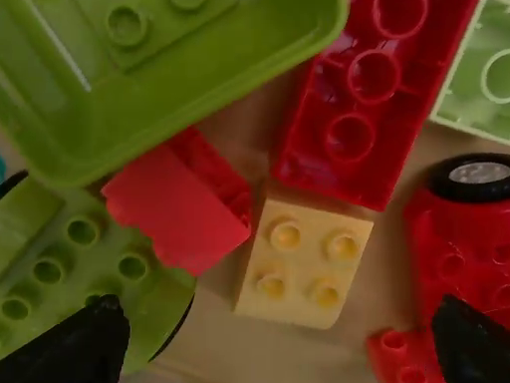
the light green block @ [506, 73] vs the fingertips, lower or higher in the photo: higher
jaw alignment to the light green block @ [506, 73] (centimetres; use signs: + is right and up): 5.9, 5.3
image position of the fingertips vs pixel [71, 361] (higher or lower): higher
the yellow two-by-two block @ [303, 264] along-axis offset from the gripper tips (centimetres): 2.4
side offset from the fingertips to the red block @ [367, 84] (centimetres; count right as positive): 2.3
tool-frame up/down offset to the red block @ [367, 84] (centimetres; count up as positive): 5.0
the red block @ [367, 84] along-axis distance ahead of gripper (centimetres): 2.8
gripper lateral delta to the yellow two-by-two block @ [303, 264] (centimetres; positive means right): 0.8
